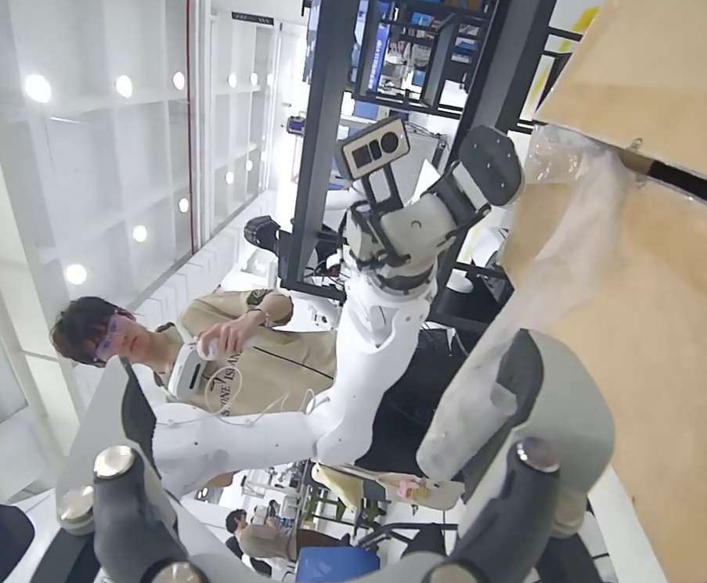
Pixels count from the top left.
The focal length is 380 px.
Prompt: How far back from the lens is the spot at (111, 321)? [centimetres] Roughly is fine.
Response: Roughly 97 cm from the viewpoint.

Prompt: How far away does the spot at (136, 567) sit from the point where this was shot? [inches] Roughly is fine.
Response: The spot at (136, 567) sits about 2 in away.

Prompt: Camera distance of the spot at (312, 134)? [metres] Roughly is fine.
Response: It's roughly 0.70 m from the lens.

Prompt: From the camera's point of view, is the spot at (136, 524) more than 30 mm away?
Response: yes

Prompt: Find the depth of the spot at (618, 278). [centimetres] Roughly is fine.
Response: 20 cm.

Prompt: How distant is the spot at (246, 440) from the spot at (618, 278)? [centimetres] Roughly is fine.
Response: Roughly 57 cm.

